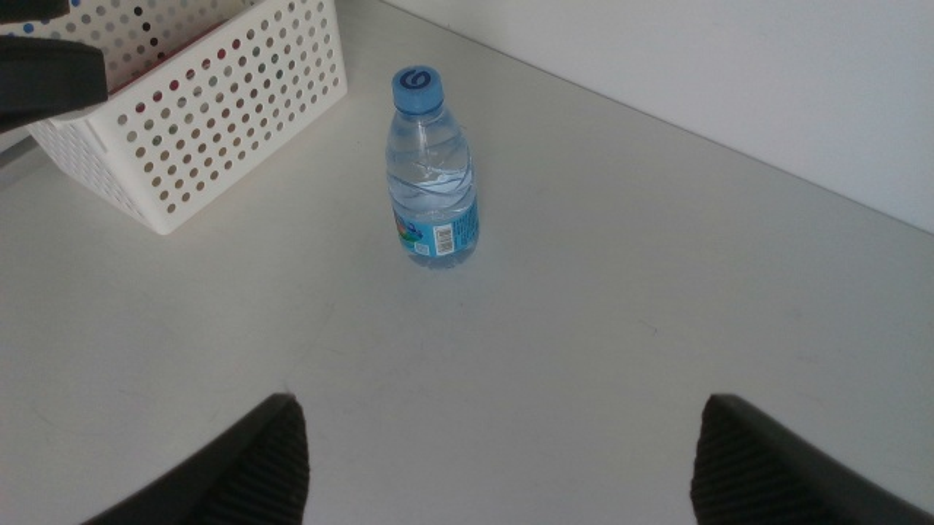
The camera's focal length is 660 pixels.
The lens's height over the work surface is 42.1cm.
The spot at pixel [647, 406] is 0.0cm above the work surface.
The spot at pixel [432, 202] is 8.9cm above the work surface.
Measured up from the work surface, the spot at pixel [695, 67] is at 7.1cm.
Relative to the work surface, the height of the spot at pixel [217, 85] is 10.9cm.
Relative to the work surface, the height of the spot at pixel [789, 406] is 0.0cm.
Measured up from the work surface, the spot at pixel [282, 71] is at 8.1cm.
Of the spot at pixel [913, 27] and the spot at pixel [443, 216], the spot at pixel [913, 27] is higher.
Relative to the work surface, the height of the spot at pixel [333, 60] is 5.4cm.
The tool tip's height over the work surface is 30.9cm.
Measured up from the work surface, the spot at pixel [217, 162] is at 4.2cm.
